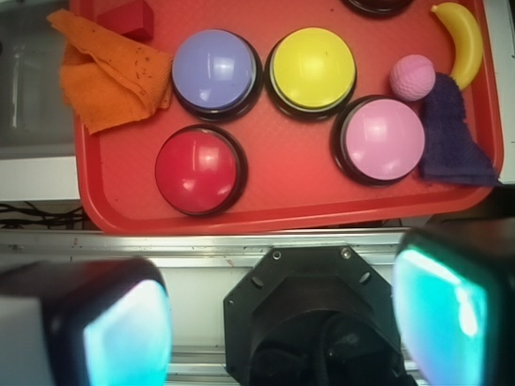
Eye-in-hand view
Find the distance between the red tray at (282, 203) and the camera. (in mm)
299 millimeters
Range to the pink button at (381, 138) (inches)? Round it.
11 inches
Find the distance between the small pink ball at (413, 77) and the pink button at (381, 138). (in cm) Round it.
6 centimeters
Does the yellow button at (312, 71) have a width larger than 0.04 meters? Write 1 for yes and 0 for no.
1
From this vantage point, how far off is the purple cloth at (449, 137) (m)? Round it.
0.29 meters
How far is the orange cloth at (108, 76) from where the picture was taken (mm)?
273 millimeters
